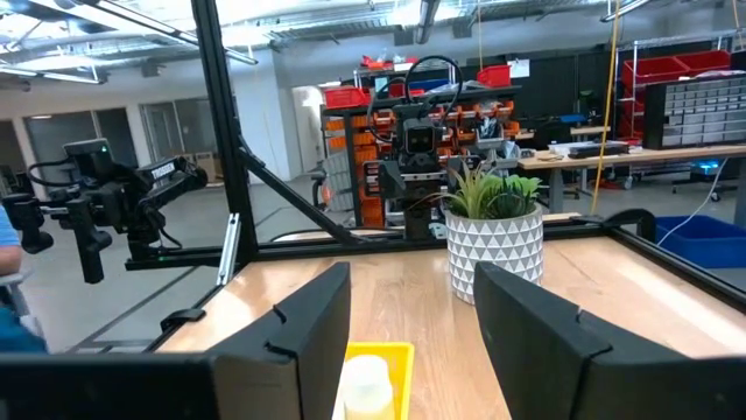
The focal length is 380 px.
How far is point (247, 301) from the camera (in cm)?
60.6
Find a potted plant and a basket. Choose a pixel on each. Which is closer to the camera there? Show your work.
Potted plant: pixel (493, 211), depth ~ 49.2 cm
Basket: pixel (394, 351), depth ~ 38.5 cm
Compare the depths: 38.5 < 49.2
Closer to the camera: basket
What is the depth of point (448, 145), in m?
2.207
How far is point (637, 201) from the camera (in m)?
3.194
